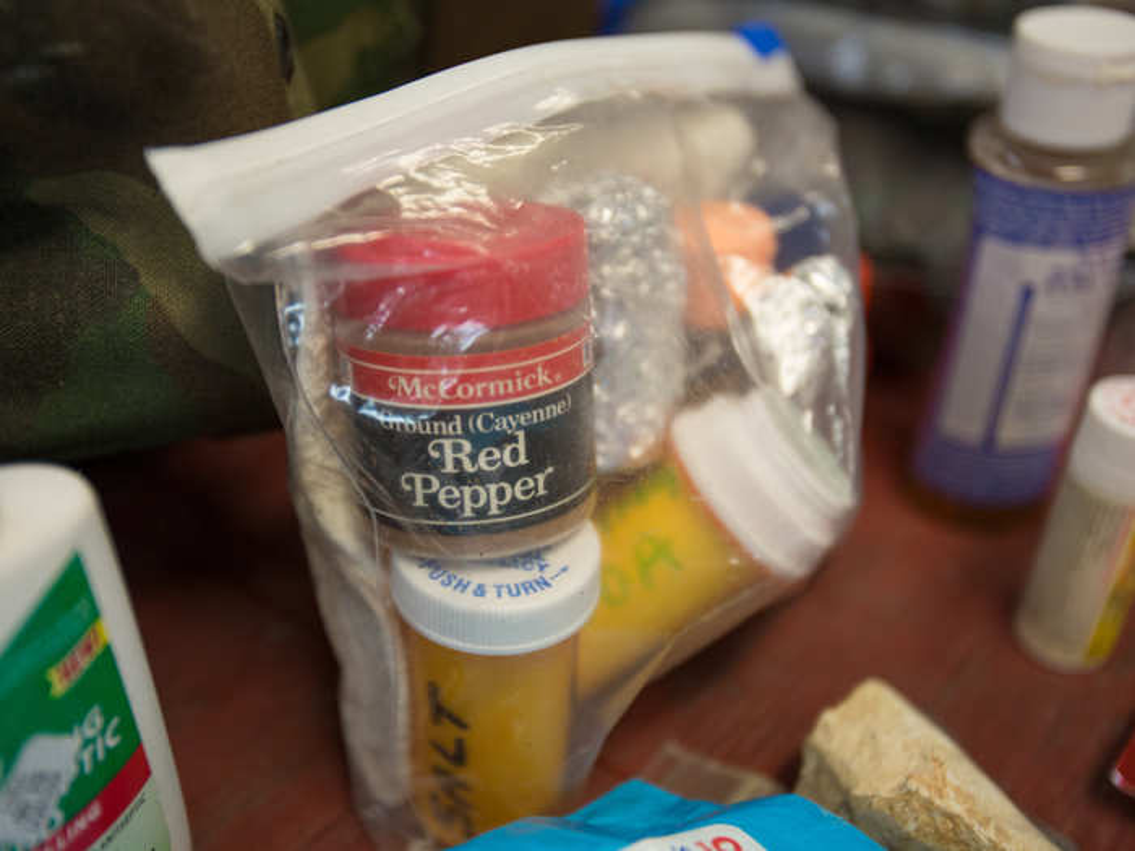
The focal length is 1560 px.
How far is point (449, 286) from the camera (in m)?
0.264
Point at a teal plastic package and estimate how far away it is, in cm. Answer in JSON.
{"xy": [678, 825], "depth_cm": 28.0}
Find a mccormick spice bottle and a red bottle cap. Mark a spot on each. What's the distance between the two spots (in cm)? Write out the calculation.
Mccormick spice bottle: pixel (472, 378), depth ≈ 26.5 cm
Red bottle cap: pixel (471, 271), depth ≈ 26.3 cm
Offset across the image ≈ 1.8 cm
Depth offset = 26.5 - 26.3 = 0.2 cm
Straight-line distance = sqrt(offset across the image^2 + depth offset^2) = sqrt(1.8^2 + 0.2^2) = 1.8 cm
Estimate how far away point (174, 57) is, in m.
0.269
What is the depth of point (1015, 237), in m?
0.362
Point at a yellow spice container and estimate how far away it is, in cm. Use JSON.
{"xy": [492, 679], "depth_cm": 28.8}
